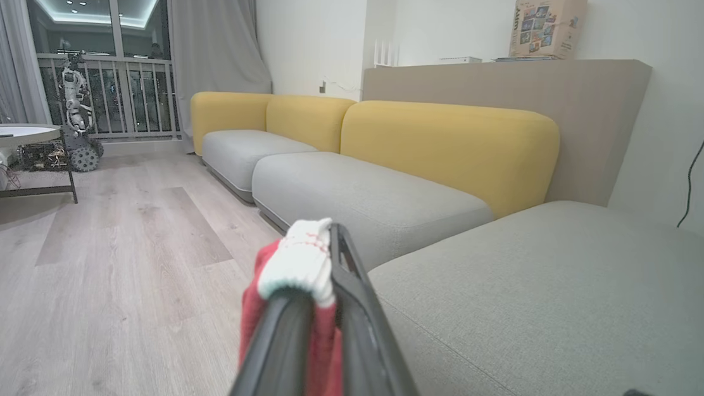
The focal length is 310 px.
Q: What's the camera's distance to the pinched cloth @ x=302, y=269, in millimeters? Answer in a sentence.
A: The pinched cloth @ x=302, y=269 is at a depth of 80 mm.
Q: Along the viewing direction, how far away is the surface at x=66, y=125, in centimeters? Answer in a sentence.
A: The z-distance from the camera to the surface at x=66, y=125 is 232.0 cm.
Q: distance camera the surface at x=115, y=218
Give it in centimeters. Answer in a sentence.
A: The surface at x=115, y=218 is at a depth of 155.2 cm.
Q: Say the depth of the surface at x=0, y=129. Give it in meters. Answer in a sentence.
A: The surface at x=0, y=129 lies at roughly 1.430 m from the camera.
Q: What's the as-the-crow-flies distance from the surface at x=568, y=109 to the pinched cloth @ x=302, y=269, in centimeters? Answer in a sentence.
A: The real-world distance between the surface at x=568, y=109 and the pinched cloth @ x=302, y=269 is approximately 150.6 cm.
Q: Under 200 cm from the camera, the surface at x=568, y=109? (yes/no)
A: Yes.
